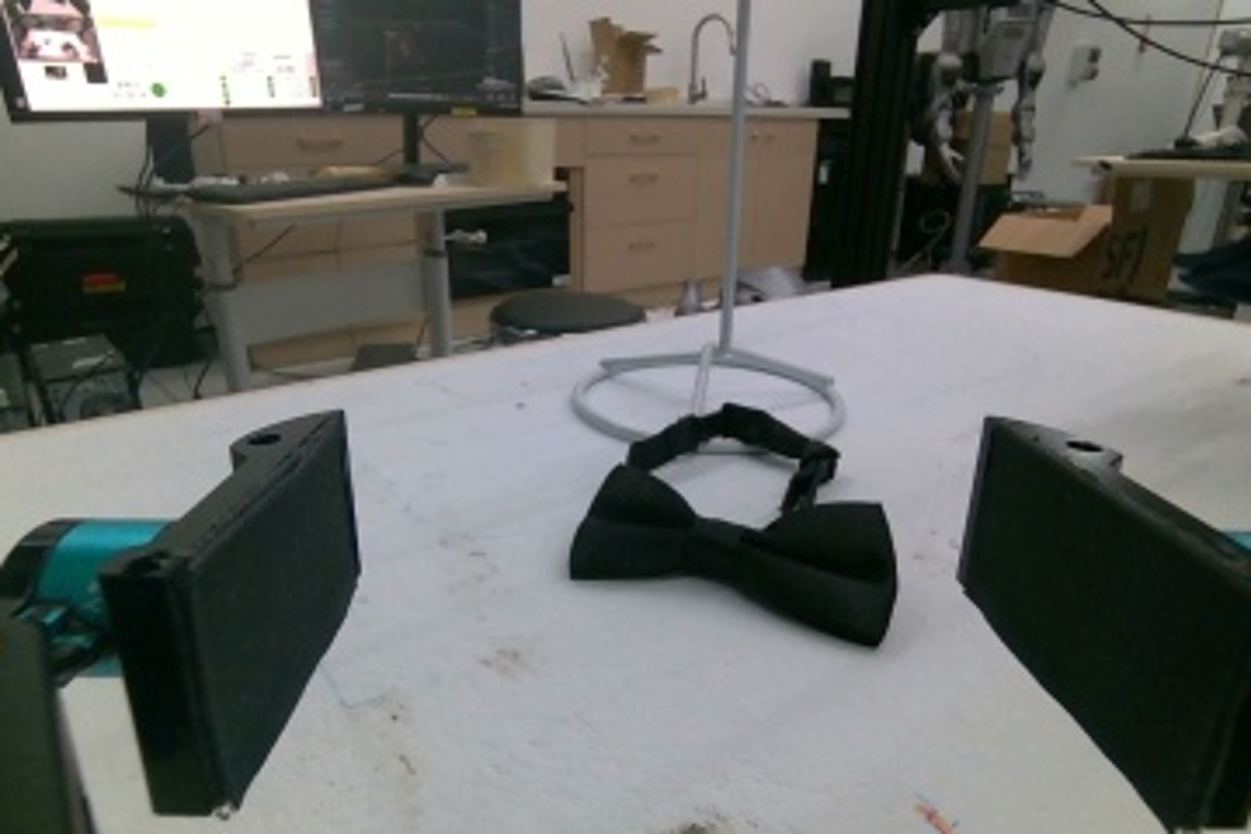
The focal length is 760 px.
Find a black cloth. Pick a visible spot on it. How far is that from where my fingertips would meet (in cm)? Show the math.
Where the fingertips would meet: pixel (649, 466), depth: about 11.4 cm
Black cloth: pixel (811, 564), depth: about 22.6 cm
Forward = object depth - fingertip depth = 22.6 - 11.4 = 11.2 cm
Right of the fingertips: about 5.8 cm
Down from the fingertips: about 3.7 cm
Distance = sqrt(forward^2 + right^2 + down^2) = sqrt(11.2^2 + 5.8^2 + 3.7^2) = 13.1 cm
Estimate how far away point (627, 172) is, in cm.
296.4
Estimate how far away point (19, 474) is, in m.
0.315
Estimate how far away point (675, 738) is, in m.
0.178
